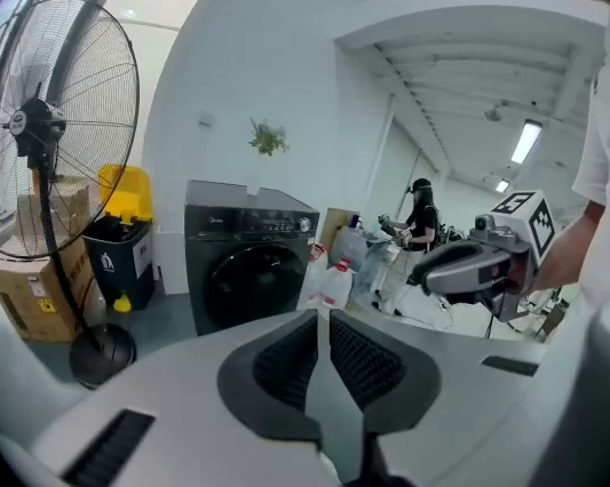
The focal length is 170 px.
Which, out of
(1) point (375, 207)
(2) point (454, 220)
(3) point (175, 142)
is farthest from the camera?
(2) point (454, 220)

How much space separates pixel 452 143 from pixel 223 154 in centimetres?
404.6

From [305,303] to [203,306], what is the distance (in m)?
0.659

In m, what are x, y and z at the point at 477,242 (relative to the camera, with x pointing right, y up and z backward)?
(0.201, -0.004, -0.145)

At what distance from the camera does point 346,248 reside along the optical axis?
198.2 centimetres

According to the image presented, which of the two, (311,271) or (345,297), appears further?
(345,297)

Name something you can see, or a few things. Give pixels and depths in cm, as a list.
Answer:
- round door [243,280]: 75.4 cm

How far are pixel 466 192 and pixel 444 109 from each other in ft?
10.722

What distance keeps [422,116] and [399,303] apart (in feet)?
10.048

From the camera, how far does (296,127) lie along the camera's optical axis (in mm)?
1266

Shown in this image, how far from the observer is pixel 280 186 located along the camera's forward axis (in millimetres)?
1440

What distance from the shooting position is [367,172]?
2.027 meters

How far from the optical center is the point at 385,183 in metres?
2.693

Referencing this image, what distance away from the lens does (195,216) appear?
53.6 cm

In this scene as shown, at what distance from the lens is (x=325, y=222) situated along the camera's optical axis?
76.85 inches

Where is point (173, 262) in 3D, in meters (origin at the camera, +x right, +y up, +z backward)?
(-0.894, -0.140, -1.049)

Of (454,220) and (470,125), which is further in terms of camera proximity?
(454,220)

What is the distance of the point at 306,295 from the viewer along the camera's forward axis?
114.2cm
